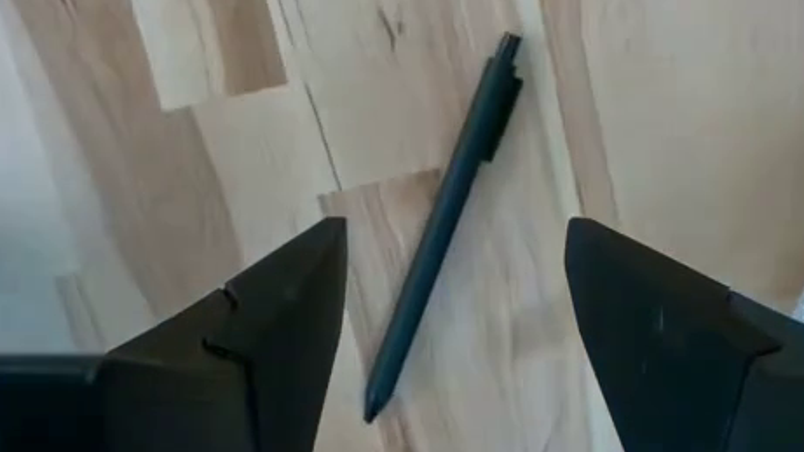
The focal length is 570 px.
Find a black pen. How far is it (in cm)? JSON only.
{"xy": [445, 229], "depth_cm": 19.5}
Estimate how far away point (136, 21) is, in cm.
18.9
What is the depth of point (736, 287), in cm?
20.5
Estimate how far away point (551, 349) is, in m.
0.207
